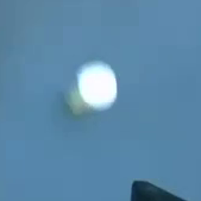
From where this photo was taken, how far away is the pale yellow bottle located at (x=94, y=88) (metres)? ~0.269 m.
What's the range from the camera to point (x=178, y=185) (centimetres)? ~34.2 cm.
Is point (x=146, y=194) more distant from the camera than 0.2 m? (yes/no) No.
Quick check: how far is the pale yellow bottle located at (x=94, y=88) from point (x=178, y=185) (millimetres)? ~130 mm.
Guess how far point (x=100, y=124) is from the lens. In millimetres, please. ~328 mm.
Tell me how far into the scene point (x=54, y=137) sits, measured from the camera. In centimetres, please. ~31.4 cm.
